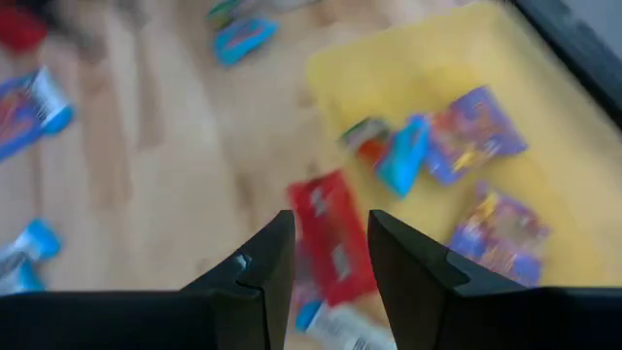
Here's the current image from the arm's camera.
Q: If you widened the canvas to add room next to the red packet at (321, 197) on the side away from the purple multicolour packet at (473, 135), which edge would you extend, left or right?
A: left
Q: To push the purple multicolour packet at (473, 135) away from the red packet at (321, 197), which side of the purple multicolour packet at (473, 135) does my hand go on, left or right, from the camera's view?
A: left
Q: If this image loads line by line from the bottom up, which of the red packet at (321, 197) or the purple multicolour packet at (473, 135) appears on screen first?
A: the red packet
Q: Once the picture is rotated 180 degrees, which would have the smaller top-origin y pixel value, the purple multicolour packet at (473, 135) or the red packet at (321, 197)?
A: the red packet
